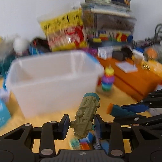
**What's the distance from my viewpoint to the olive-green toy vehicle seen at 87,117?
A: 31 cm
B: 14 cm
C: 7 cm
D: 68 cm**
B

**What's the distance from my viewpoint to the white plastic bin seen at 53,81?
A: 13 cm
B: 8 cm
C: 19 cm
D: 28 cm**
D

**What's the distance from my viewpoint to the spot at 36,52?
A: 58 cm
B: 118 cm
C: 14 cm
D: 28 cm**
A

